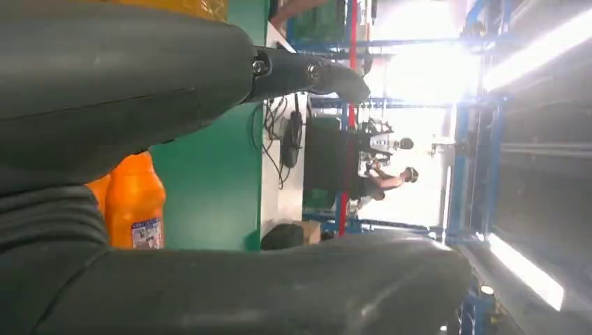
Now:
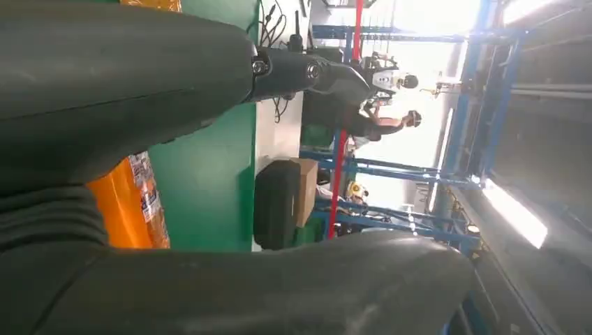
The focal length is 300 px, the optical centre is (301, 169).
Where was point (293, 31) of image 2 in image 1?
[293, 108]
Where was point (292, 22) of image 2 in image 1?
[293, 101]
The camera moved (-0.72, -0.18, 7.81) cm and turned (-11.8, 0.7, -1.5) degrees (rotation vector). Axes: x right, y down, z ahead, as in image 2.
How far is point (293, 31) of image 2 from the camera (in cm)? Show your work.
Same point in image 1: (293, 108)
Lens distortion: small
Corrected for the turn = (293, 108) rotated by (11.8, -0.7, 1.5) degrees = (291, 40)
Disparity in y = 40 − 31 = 9 px, too small to triangulate
Depth by eye ≈ 105.9 cm
